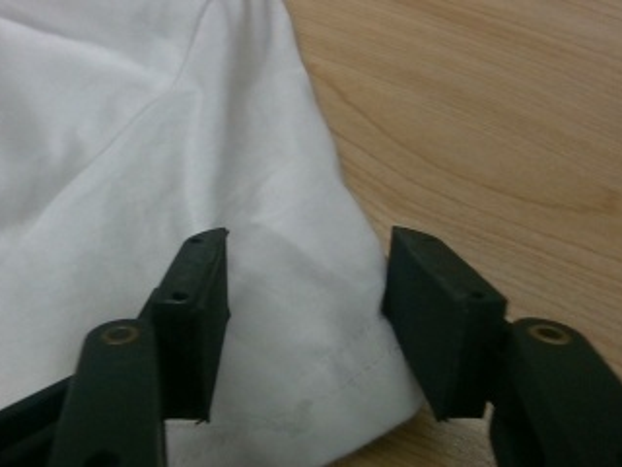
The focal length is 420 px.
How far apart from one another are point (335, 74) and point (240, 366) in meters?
0.10

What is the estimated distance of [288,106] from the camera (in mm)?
132

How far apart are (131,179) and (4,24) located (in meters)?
0.09

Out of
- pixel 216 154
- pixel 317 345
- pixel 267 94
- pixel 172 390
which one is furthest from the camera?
pixel 267 94

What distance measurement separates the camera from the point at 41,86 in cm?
12.9

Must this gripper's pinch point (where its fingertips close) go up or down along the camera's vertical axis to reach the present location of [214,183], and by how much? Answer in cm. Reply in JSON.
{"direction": "up", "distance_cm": 1.9}

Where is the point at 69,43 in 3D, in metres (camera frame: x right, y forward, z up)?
(-0.083, 0.137, 0.065)

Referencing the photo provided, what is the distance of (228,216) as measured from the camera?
3.99 inches

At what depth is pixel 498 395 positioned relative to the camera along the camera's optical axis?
7.1 cm

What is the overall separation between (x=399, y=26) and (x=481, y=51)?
0.03 metres

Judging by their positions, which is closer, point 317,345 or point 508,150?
point 317,345

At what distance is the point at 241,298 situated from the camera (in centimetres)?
9.4

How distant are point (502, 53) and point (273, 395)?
5.05 inches

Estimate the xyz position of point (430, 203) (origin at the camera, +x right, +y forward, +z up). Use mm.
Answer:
(33, 123, 9)

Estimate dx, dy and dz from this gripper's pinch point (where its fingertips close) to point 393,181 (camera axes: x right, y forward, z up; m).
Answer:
(0.025, 0.012, 0.021)

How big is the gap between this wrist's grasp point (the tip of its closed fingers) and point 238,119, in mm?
50

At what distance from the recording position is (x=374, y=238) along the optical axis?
9.9 cm

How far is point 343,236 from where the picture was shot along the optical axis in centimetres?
9.8

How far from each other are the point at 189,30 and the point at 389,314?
114 mm

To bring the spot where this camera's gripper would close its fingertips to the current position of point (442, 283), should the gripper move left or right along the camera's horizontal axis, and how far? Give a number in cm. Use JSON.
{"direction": "right", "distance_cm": 2.4}

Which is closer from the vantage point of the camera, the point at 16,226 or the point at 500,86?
the point at 16,226

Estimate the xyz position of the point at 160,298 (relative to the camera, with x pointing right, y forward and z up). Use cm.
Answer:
(-2.5, 6.8, -1.1)

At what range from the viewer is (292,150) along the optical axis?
0.375 ft

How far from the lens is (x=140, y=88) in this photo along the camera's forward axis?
133mm

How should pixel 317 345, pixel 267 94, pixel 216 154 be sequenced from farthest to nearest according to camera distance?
pixel 267 94 > pixel 216 154 > pixel 317 345

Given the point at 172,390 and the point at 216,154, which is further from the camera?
the point at 216,154

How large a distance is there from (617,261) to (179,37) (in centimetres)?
14.7
